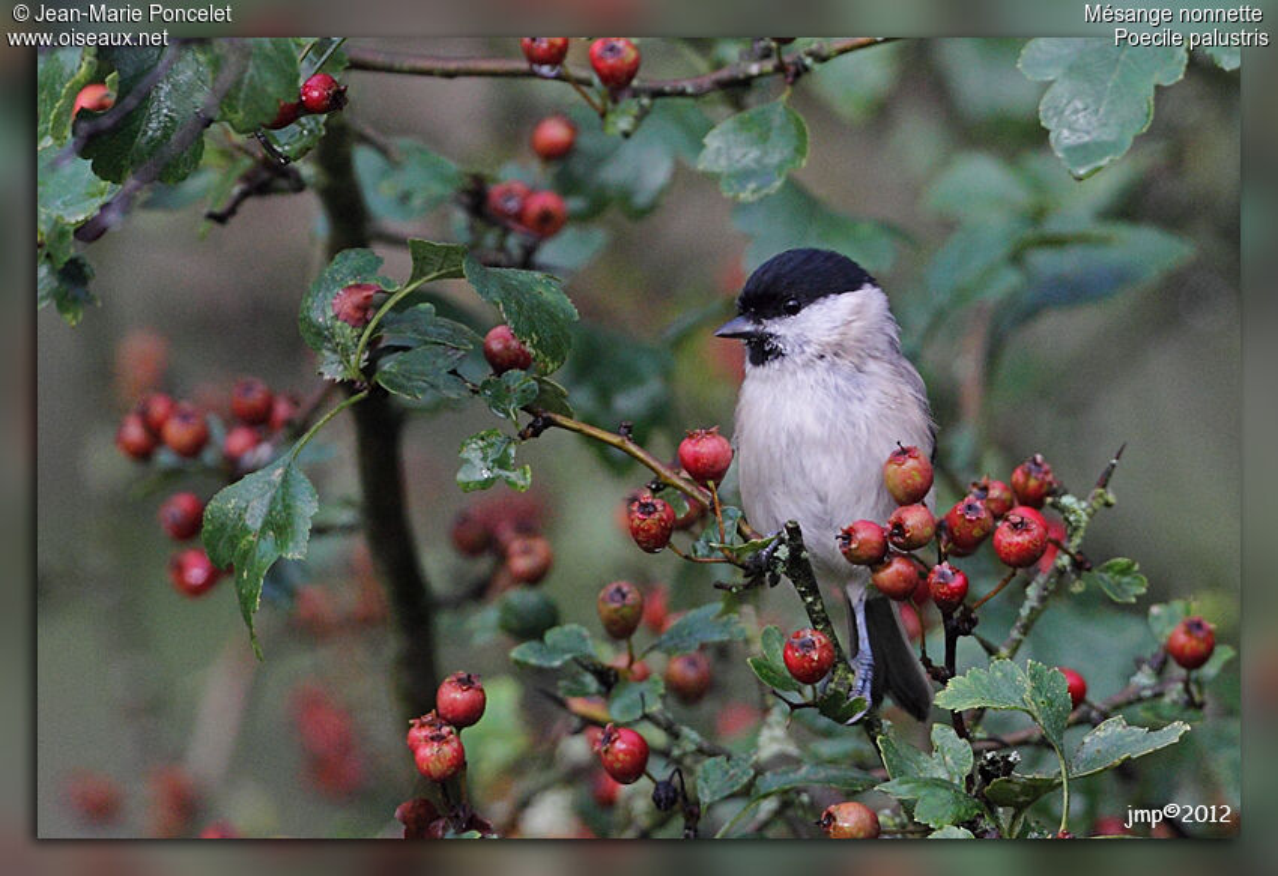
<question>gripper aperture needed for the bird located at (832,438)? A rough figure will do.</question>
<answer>Approximately 5 cm.</answer>
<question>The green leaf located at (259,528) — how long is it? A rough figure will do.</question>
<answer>Approximately 4 cm.</answer>
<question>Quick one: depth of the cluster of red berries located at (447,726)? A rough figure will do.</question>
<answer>Approximately 40 cm.</answer>
